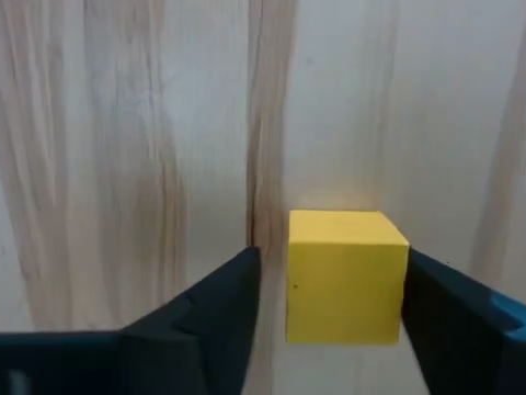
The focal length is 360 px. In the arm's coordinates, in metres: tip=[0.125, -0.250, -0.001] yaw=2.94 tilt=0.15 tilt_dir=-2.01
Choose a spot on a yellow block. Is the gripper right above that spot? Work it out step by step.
Yellow block: pixel (349, 247)
Spot straight below the gripper: (325, 263)
Gap right in the image: about 0.004 m
Gap up in the image: about 0.010 m
Image right, in the arm's axes = (cos(yaw), sin(yaw)) = (cos(2.94), sin(2.94)) = (-0.980, 0.200)
Image up, in the arm's axes = (-sin(yaw), cos(yaw)) = (-0.200, -0.980)
Move = gap right * image right + gap up * image up = 0.004 * (-0.980, 0.200) + 0.010 * (-0.200, -0.980) = (-0.006, -0.009) m
Target = tip + move = (0.125, -0.250) + (-0.006, -0.009) = (0.119, -0.259) m
Distance to move = sqrt((-0.006)^2 + (-0.009)^2) = 0.011 m
Lined up (within 0.02 m)? 0.011 < 0.02, so yes
